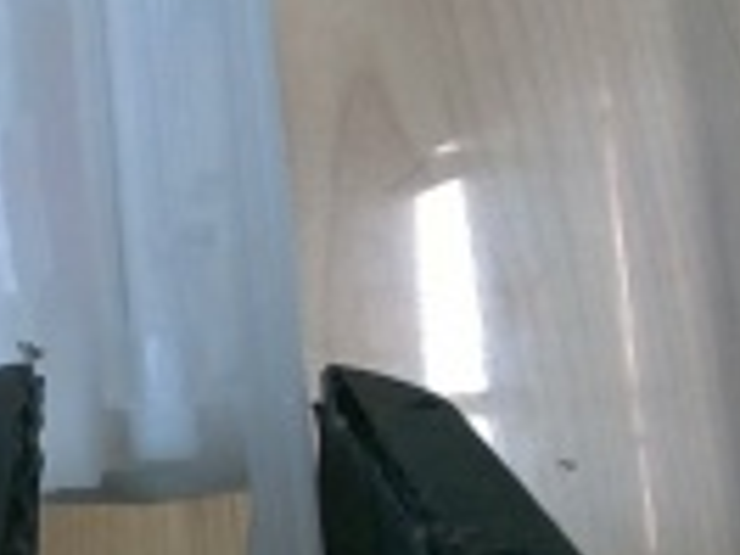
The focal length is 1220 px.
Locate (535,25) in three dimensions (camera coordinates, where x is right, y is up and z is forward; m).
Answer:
(0.023, 0.037, 0.194)

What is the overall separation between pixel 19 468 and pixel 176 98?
1.24 inches

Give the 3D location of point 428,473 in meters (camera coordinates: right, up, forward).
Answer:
(0.004, -0.014, 0.086)

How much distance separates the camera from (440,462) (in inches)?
3.49

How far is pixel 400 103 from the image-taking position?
7.45 inches

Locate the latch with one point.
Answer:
[14,142]

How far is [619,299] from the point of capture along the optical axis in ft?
0.626

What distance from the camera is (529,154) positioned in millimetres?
191

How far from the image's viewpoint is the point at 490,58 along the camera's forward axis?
0.631ft

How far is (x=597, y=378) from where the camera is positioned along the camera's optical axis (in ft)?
0.619

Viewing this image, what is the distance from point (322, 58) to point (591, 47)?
0.129ft

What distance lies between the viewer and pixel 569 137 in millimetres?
193

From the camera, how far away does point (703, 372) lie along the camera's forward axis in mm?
192
